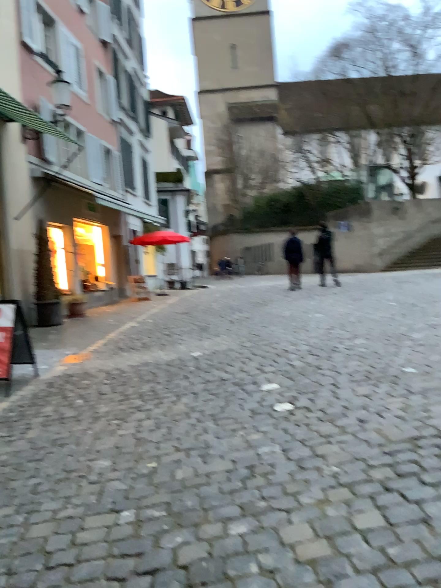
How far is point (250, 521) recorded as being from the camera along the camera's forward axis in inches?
90.5

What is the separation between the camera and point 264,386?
4305 mm

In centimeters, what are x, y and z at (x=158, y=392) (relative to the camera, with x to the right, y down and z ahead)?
(-57, 98, 453)

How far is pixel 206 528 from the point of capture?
2.30 metres

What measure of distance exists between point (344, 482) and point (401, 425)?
2.61ft

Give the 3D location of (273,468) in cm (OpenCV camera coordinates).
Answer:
(31, 103, 278)

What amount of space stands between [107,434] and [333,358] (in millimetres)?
2340

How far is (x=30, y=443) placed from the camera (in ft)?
12.1

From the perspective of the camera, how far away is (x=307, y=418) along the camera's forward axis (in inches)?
136

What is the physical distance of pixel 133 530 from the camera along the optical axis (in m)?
2.38

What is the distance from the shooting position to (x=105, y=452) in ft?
11.0

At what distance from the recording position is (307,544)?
6.78 ft

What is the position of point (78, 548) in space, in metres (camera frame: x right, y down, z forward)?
(-0.67, 1.23, 2.29)

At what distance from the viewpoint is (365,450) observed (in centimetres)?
285

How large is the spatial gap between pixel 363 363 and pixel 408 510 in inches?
94.7
